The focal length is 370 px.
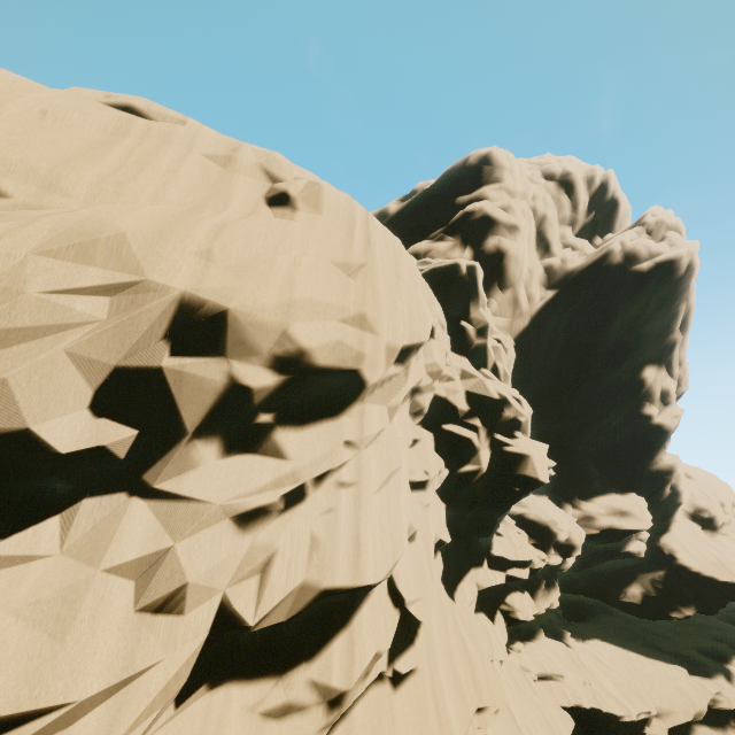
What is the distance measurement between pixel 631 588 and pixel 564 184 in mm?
32998

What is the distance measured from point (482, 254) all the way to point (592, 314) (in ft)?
34.7

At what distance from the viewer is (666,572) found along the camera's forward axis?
29406mm

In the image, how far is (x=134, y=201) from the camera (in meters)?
6.88

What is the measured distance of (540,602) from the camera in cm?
2148

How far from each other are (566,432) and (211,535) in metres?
30.2

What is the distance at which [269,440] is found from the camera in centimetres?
610

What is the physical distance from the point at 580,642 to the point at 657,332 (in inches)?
949

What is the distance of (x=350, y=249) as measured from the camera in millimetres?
8414

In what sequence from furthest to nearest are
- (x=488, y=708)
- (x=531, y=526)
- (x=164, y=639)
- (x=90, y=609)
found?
(x=531, y=526) → (x=488, y=708) → (x=164, y=639) → (x=90, y=609)

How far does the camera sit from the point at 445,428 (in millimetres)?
13664

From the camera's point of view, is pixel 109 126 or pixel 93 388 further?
pixel 109 126

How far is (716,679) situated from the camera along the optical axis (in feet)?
81.5

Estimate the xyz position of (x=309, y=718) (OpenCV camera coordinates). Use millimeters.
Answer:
(-941, 5695, 5965)

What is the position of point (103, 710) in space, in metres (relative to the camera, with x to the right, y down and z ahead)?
(-2.94, 3.82, 4.09)

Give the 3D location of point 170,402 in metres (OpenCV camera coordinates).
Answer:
(-2.74, 0.49, 5.11)

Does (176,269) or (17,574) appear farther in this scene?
(176,269)

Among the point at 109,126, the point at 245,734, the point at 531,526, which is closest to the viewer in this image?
the point at 245,734

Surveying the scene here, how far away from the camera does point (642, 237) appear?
89.1 feet

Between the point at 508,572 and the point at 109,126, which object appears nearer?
the point at 109,126

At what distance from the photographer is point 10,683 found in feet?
12.0

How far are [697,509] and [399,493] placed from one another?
4031 centimetres

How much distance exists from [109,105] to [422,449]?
41.5 ft
